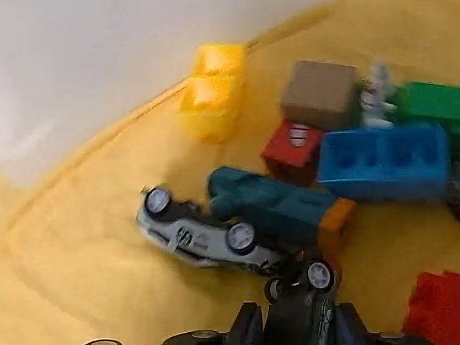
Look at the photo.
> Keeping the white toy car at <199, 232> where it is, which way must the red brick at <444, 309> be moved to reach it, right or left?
Left.
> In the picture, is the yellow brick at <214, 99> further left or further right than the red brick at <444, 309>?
Left.
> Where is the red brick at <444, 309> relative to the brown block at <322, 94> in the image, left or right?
Right.
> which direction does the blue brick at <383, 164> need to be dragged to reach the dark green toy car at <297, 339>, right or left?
Left.
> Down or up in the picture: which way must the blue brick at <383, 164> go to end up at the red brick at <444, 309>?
Down.
